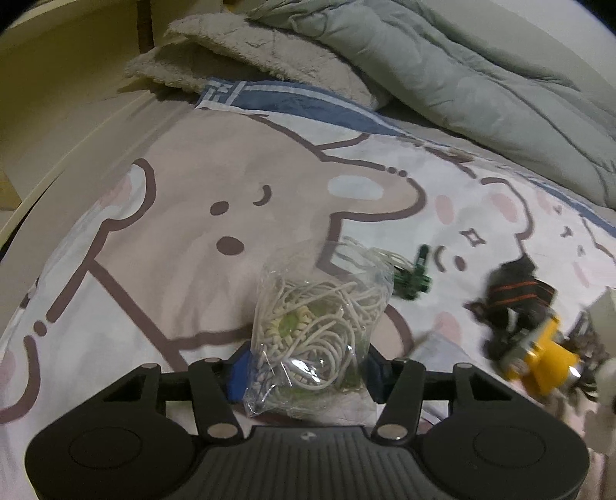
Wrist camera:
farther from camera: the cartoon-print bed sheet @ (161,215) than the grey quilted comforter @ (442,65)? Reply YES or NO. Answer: NO
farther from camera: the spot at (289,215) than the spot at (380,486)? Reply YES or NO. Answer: YES
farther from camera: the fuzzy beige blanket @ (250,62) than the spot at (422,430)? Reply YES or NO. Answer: YES
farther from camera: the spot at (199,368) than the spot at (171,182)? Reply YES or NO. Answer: NO
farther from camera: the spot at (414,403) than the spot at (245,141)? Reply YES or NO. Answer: NO
